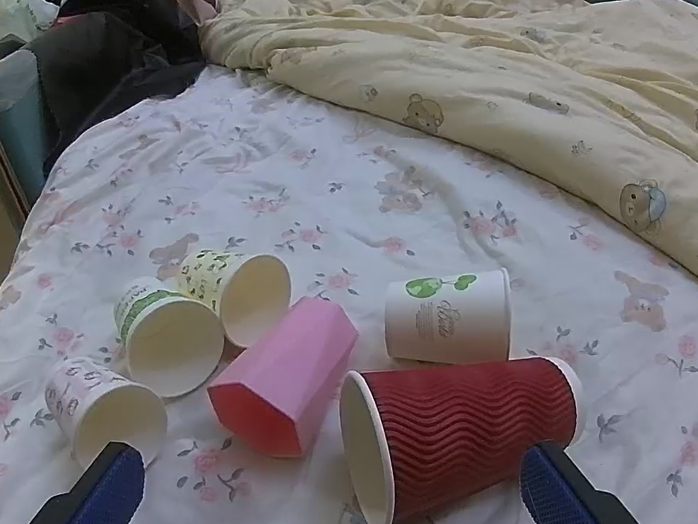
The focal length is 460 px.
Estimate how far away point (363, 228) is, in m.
0.439
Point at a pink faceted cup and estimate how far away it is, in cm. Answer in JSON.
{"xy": [287, 385], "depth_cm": 25.5}
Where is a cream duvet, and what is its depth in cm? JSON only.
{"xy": [648, 103], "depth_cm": 46.2}
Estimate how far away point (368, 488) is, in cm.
25.3
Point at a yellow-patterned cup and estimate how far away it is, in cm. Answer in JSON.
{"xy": [239, 289], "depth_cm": 31.6}
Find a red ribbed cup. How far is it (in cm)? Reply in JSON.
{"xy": [469, 430], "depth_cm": 20.8}
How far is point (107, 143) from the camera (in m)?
0.614
